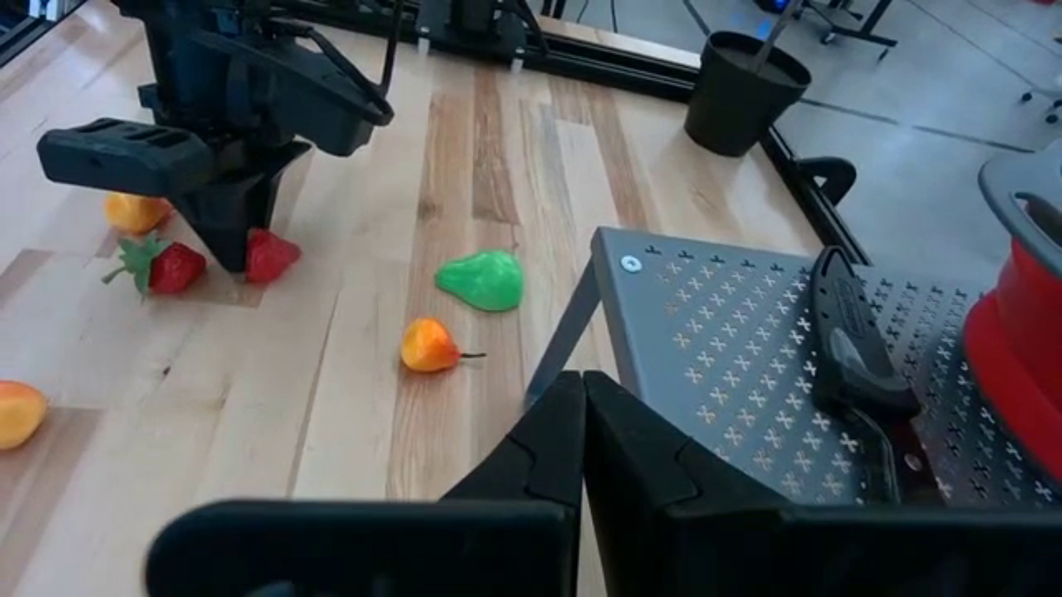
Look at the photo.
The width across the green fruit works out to 3.9 cm.
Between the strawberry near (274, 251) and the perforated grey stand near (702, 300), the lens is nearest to the perforated grey stand.
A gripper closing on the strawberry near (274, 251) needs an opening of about 3.2 cm.
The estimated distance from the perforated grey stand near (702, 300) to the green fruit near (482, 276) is 18.1 cm.
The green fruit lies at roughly 37.0 cm from the camera.
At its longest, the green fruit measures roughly 6.0 cm.
